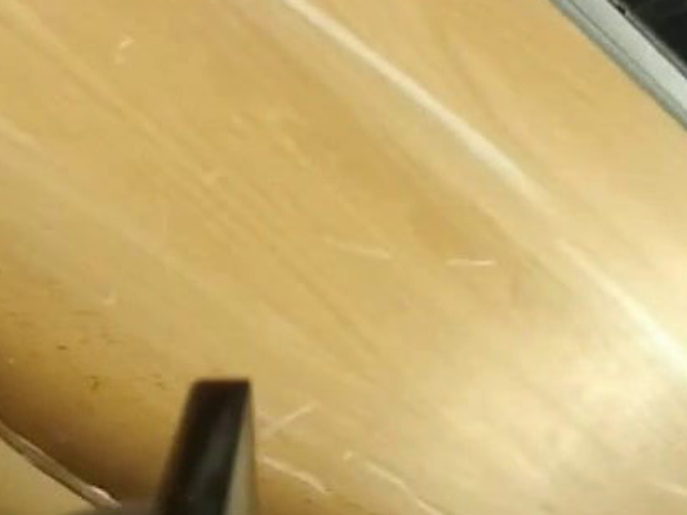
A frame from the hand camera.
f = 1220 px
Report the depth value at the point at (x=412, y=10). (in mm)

Looks like 442 mm.

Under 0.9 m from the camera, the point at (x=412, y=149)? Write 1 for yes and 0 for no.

1

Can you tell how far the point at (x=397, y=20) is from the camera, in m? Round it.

Roughly 0.44 m from the viewpoint.

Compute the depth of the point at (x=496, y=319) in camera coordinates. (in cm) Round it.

The camera is 49 cm from the point at (x=496, y=319).

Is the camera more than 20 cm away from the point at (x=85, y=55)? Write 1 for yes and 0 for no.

1

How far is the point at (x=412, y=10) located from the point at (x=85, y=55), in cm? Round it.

approx 12 cm

